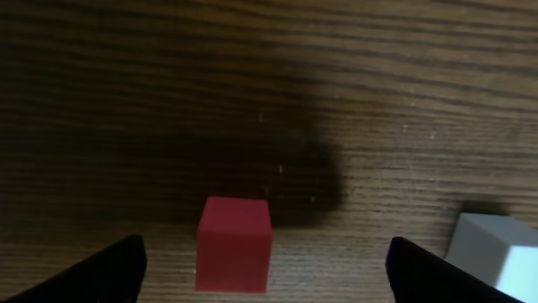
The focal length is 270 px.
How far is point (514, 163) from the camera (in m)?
0.121
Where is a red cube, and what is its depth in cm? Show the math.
Position in the image: (234, 227)
Endpoints: (198, 243), (271, 246)
Span in pixels = √((271 - 198)² + (246 - 243)²) = 73 px
True span ≈ 2.5 cm
Depth = focal length · true span / span in pixels = 270 · 2.5 / 73 = 9.2 cm
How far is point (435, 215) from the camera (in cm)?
12.5
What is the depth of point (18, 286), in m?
0.124
